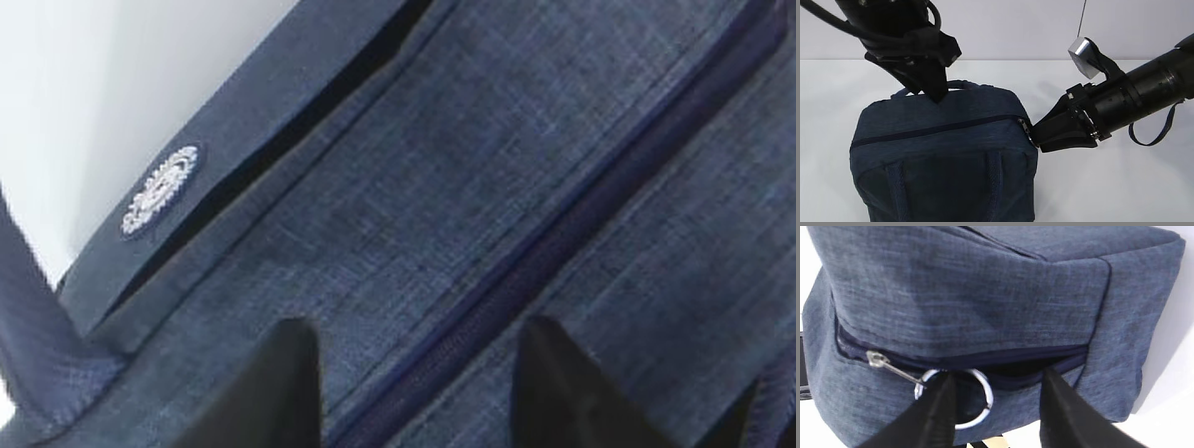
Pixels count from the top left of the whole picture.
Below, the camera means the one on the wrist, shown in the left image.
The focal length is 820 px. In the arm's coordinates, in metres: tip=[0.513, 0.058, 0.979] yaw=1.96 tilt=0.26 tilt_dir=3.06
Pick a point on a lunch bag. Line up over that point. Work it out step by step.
Lunch bag: pixel (534, 120)
Where the gripper would land: (387, 305)
Gap right in the image: about 0.027 m
Gap up in the image: about 0.037 m
Image right, in the arm's axes = (cos(yaw), sin(yaw)) = (cos(1.96), sin(1.96)) = (-0.379, 0.925)
Image up, in the arm's axes = (-sin(yaw), cos(yaw)) = (-0.925, -0.379)
Move = gap right * image right + gap up * image up = 0.027 * (-0.379, 0.925) + 0.037 * (-0.925, -0.379) = (-0.044, 0.011) m
New position = tip + move = (0.513, 0.058) + (-0.044, 0.011) = (0.469, 0.069) m
Length of the move = sqrt((-0.044)^2 + 0.011^2) = 0.045 m
Lined up before the move (within 0.02 m)? 0.045 >= 0.02, so no
